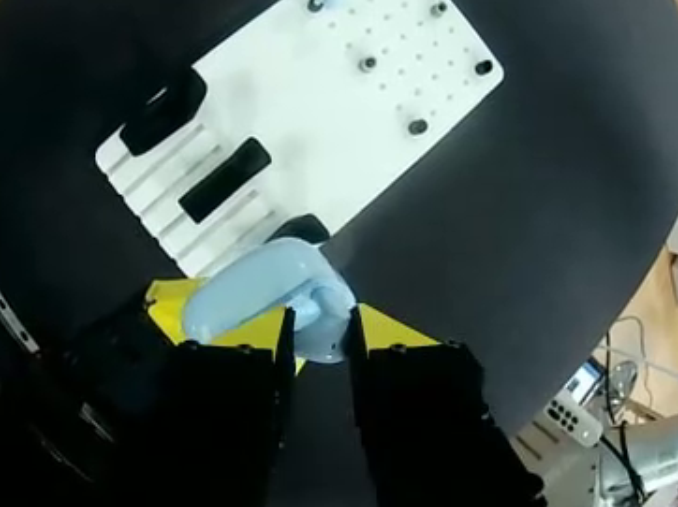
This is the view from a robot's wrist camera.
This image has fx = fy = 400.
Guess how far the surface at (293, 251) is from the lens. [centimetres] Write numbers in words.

eleven centimetres

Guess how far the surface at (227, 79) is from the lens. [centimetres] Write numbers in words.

twenty-five centimetres

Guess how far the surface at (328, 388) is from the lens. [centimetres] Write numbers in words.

thirty-two centimetres

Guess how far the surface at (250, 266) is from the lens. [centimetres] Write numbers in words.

eleven centimetres

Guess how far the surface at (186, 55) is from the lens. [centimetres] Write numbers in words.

twenty-five centimetres

